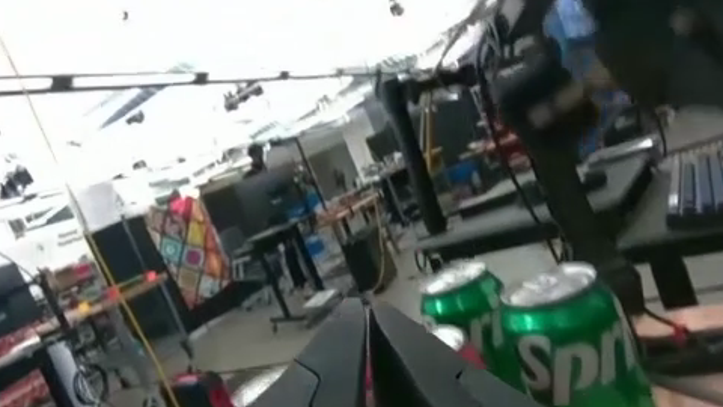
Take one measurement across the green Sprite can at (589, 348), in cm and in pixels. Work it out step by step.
Actual size ≈ 6.0 cm
Edges: (522, 371), (631, 334)
Size in pixels = sqrt((631 - 522)^2 + (371 - 334)^2) = 115 px
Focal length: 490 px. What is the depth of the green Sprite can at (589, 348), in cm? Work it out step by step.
Distance = focal length * actual size / size in pixels = 490 * 6.0 / 115 = 25.6 cm
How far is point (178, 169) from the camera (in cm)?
492.8
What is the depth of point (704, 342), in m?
0.572
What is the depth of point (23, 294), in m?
3.073
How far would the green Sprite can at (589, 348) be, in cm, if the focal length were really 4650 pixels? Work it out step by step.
Distance = focal length * actual size / size in pixels = 4650 * 6.0 / 115 = 242.6 cm
